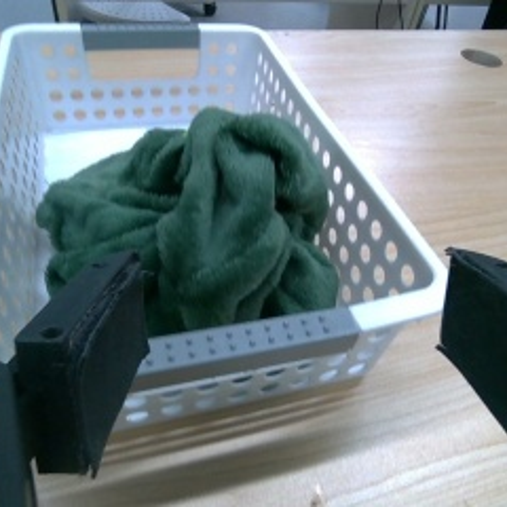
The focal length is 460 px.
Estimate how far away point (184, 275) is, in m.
0.17
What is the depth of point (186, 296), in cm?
16.9
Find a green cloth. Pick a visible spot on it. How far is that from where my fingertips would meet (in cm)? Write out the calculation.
Where the fingertips would meet: pixel (286, 284), depth ≈ 11.4 cm
Green cloth: pixel (208, 199), depth ≈ 18.0 cm
Ahead = object depth - fingertip depth = 18.0 - 11.4 = 6.6 cm
Right of the fingertips ≈ -2.5 cm
Down from the fingertips ≈ -2.9 cm
Distance = sqrt(ahead^2 + right^2 + down^2) = sqrt(6.6^2 + (-2.5)^2 + (-2.9)^2) = 7.6 cm
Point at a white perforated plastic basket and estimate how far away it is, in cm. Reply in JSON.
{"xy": [70, 110], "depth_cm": 32.8}
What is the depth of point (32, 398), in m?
0.07
